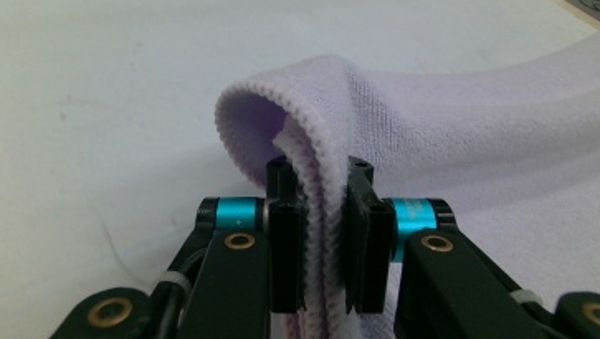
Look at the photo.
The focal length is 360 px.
**camera to the spot at x=156, y=267 distance pls
(Unit: cm) Just the number.**
12.1

**camera to the spot at x=372, y=156 distance pls
(Unit: cm) Just the number.**
15.0

**camera to the spot at x=80, y=167 distance pls
(Unit: cm) Just the number.**
13.6

